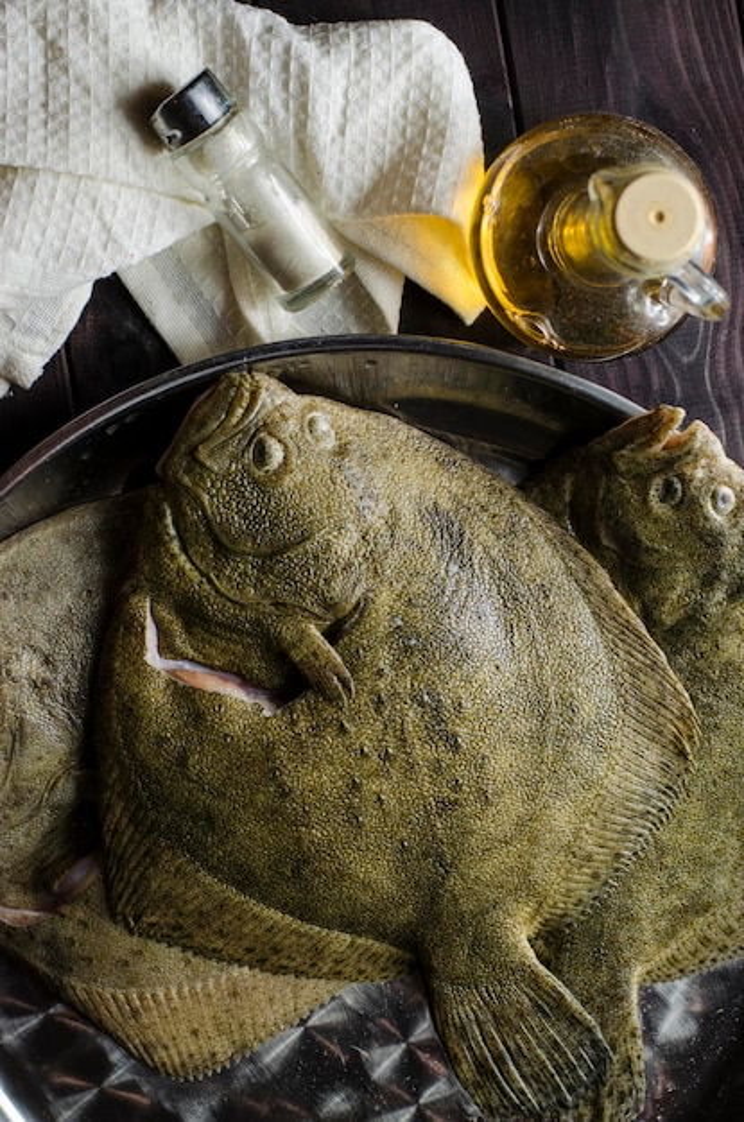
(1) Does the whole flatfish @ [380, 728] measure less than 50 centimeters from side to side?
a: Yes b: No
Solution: a: Yes
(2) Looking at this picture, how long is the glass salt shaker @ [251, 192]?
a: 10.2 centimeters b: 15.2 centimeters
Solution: a: 10.2 centimeters
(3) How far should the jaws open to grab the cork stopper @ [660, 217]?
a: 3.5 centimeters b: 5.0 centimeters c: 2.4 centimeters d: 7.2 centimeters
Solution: a: 3.5 centimeters
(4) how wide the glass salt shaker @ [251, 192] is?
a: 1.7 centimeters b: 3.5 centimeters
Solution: b: 3.5 centimeters
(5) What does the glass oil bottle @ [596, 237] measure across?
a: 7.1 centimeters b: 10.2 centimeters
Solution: b: 10.2 centimeters
